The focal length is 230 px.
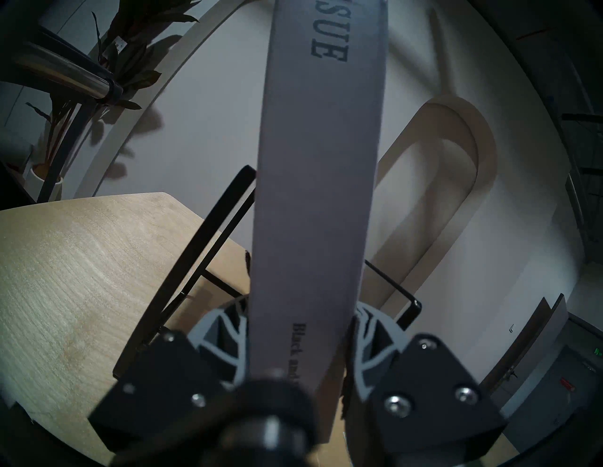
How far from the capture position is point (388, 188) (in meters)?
1.552

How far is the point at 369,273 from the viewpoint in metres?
1.648

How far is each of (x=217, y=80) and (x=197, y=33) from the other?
0.297 meters

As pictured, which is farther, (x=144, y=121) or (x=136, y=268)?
(x=144, y=121)

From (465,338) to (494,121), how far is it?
1.677 m

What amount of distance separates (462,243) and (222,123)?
5.796ft

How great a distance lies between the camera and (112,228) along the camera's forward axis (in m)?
0.225

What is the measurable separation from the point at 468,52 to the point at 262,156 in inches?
82.06

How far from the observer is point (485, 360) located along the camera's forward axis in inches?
82.54

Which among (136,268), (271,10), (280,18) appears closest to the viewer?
(280,18)

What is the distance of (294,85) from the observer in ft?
0.222

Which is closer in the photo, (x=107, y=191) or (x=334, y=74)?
(x=334, y=74)

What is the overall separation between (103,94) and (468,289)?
6.910 ft

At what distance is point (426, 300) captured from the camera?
152.9 centimetres

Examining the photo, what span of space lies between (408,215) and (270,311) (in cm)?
173.5

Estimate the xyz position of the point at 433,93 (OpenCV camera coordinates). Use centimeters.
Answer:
(84.1, -86.7, 127.5)

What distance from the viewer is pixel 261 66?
1.295 m

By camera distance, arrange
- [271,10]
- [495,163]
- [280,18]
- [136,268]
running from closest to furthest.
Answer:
[280,18] → [136,268] → [271,10] → [495,163]

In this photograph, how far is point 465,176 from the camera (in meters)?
1.618

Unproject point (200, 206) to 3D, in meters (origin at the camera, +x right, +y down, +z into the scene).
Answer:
(-0.616, -0.163, 1.408)

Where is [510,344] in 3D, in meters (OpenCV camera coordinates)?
(2.438, 1.281, 2.129)

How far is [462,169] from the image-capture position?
160.6cm
